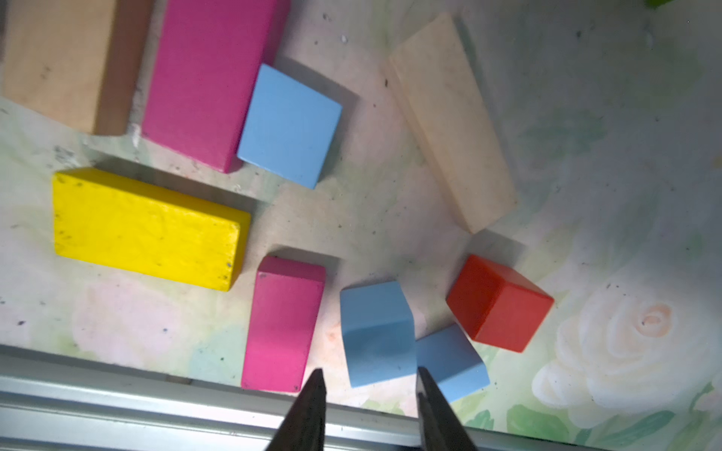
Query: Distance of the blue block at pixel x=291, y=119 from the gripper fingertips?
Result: 9.1 cm
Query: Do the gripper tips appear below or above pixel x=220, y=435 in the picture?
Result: above
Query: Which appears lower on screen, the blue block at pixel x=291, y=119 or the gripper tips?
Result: the gripper tips
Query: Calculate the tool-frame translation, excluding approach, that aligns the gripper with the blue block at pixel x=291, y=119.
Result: left 2.6 cm / up 8.2 cm
